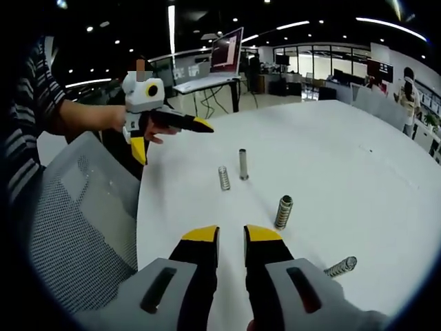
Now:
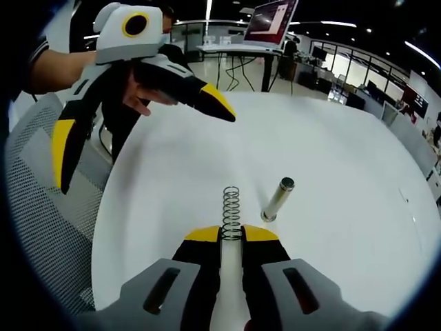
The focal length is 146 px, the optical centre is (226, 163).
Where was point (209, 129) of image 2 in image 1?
[200, 147]
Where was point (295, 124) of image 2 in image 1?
[257, 129]
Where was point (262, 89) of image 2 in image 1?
[234, 110]
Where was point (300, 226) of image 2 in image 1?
[265, 179]
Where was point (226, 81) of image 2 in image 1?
[203, 111]
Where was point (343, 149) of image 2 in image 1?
[297, 134]
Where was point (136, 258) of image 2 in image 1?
[172, 218]
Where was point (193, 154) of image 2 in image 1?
[194, 161]
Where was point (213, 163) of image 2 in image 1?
[207, 163]
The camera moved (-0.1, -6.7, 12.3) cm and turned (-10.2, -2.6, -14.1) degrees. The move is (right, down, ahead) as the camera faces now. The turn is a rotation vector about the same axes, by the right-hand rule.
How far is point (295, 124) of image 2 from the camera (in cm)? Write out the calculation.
In image 1: (257, 129)
Lens distortion: too large to triangulate
Depth by eye ≈ 28.8 cm
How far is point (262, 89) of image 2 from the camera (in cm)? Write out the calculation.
In image 1: (234, 110)
Lens distortion: too large to triangulate
Depth by eye ≈ 66.4 cm
